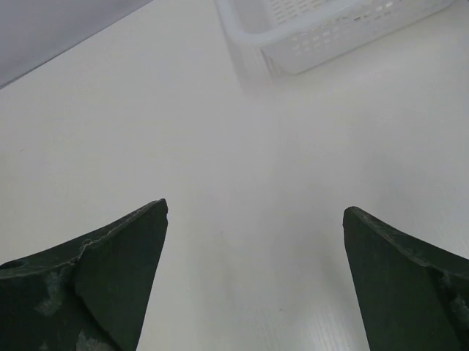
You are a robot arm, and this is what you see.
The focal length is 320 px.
The gap between the jaw tips and the basket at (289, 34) is about 8 inches.
